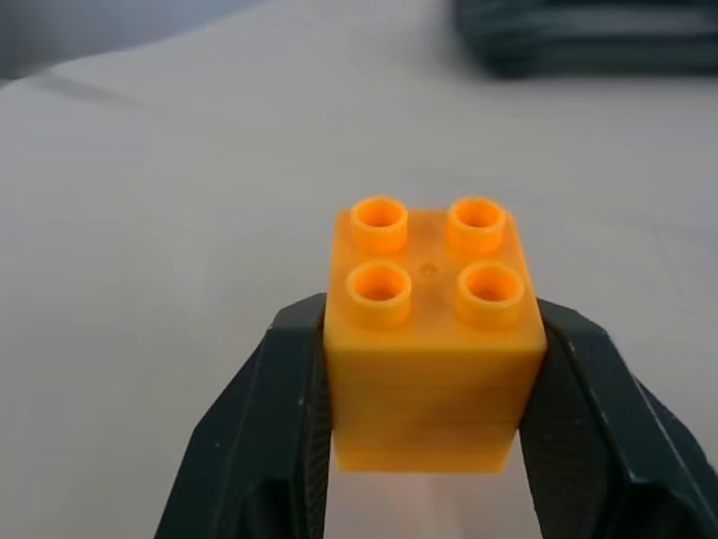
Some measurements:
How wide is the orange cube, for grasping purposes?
Roughly 3.1 centimeters
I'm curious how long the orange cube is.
Roughly 4.7 centimeters
